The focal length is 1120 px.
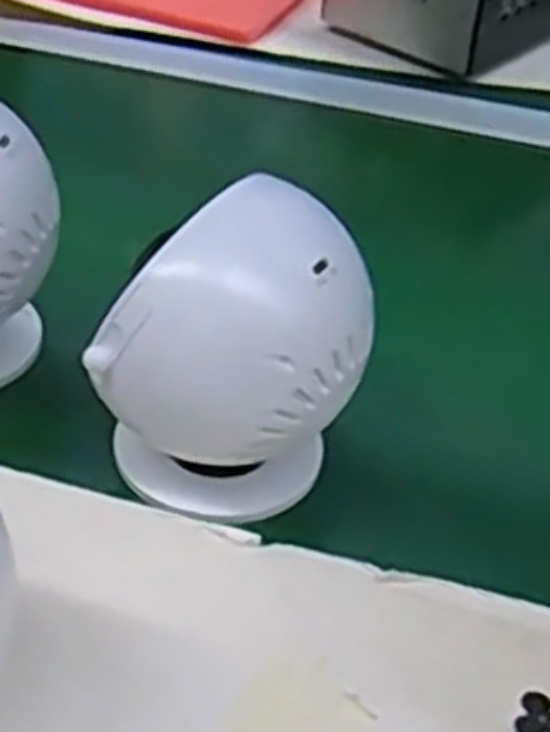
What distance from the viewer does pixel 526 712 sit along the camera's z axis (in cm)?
37.9

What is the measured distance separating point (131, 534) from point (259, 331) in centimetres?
9.0

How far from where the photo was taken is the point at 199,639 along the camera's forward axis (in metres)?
0.39

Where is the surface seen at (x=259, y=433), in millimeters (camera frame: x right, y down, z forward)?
(-6, 24, 400)

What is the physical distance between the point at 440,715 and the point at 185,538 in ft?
0.36

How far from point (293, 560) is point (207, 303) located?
0.344ft

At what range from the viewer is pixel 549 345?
131.2cm

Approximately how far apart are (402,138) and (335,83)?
0.312 ft

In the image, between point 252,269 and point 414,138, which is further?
point 414,138

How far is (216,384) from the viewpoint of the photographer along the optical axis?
1.279ft

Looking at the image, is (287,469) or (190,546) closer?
(190,546)

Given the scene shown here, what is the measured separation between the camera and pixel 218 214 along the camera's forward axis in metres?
0.39

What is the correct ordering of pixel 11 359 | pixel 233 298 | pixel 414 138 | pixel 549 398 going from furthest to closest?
pixel 549 398, pixel 414 138, pixel 11 359, pixel 233 298

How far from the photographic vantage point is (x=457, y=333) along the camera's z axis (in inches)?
52.11

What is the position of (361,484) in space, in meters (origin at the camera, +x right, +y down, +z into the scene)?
(0.108, 0.151, 1.428)

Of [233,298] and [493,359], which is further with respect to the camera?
[493,359]

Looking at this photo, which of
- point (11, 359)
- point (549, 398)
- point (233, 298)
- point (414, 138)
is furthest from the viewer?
point (549, 398)

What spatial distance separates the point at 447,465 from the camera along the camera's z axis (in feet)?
4.54

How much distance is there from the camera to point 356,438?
1381 mm

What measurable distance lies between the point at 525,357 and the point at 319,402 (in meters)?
0.96

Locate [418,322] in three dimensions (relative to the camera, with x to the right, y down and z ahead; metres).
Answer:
(0.162, -0.048, 1.320)

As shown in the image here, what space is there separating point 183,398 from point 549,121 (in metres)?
0.43

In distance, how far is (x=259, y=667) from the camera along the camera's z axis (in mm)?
383
